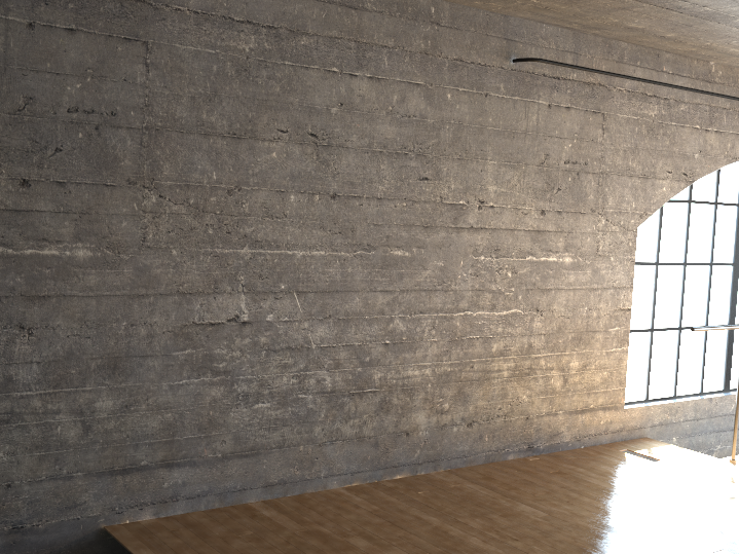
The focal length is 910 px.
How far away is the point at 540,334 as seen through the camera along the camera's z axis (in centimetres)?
543

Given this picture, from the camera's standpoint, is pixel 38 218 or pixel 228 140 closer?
pixel 38 218

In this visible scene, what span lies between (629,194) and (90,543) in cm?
381

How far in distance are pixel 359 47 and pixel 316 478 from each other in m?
2.13

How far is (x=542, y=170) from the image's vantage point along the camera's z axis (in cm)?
529

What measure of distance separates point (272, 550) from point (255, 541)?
0.38 ft

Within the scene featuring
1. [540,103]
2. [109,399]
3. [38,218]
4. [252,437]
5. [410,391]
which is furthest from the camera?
[540,103]

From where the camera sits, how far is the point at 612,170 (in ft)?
18.6

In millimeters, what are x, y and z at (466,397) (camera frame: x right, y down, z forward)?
(531, 663, 5110)

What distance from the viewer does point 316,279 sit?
440cm

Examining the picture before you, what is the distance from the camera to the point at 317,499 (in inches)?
174

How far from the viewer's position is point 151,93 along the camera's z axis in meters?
3.77

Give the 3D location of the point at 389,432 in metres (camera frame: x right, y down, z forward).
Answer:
(0.10, 0.81, 4.79)

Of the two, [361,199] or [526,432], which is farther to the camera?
[526,432]

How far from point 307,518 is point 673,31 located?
337 cm

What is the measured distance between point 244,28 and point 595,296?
9.42 ft

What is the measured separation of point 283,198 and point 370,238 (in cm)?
56

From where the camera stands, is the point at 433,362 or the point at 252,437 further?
the point at 433,362

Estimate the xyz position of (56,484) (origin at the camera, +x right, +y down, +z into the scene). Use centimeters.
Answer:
(-129, 85, 371)

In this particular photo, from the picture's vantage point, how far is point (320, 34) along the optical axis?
4.25m

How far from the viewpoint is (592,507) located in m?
4.65

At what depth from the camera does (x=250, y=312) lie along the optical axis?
419cm

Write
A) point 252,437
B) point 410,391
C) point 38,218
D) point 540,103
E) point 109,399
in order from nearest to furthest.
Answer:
point 38,218, point 109,399, point 252,437, point 410,391, point 540,103
